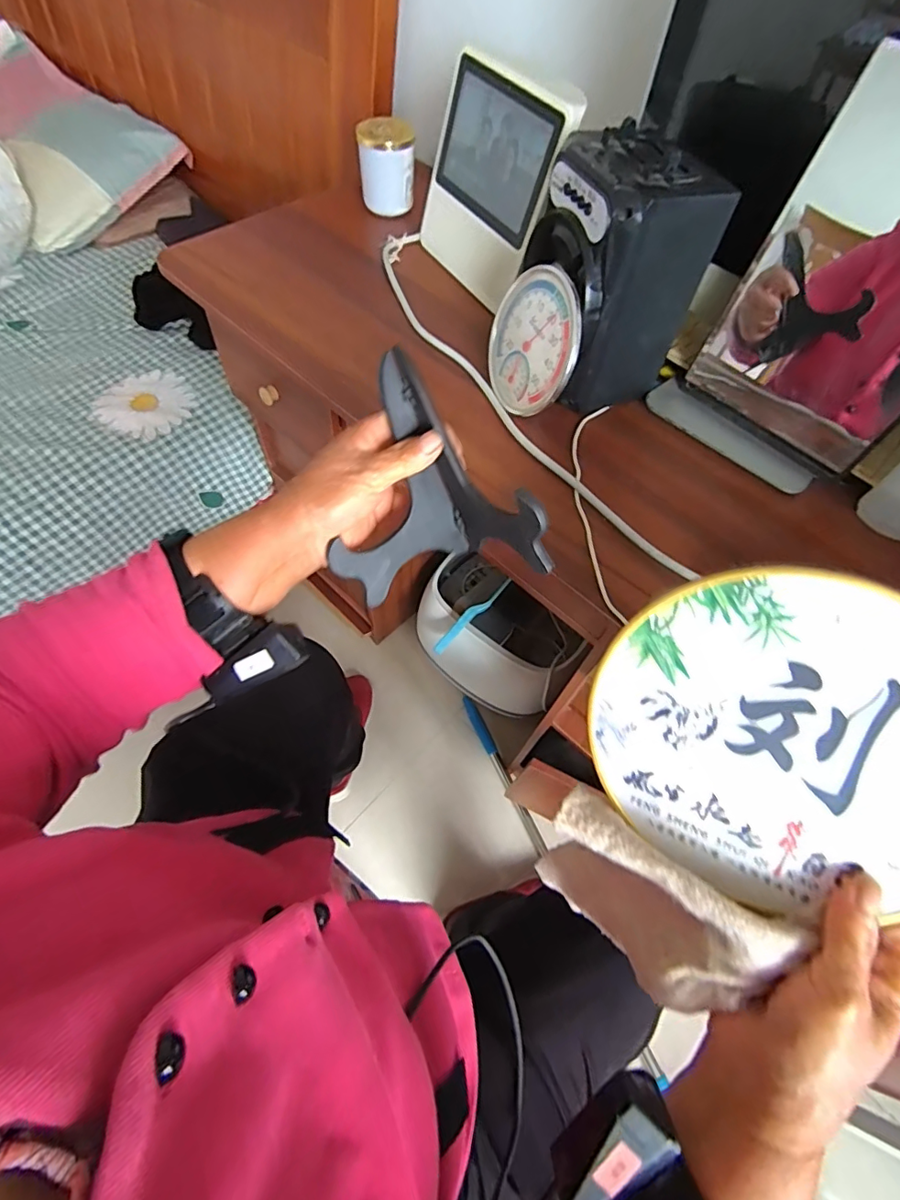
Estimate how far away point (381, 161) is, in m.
0.651
